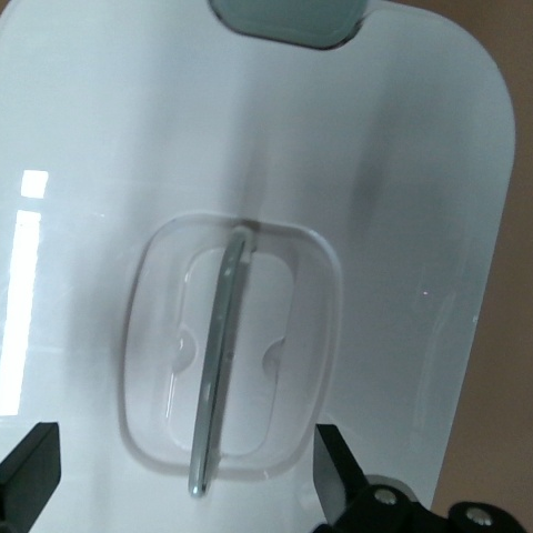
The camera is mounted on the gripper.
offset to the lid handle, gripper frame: Right: 1.2 centimetres; up: 0.7 centimetres; forward: 4.2 centimetres.
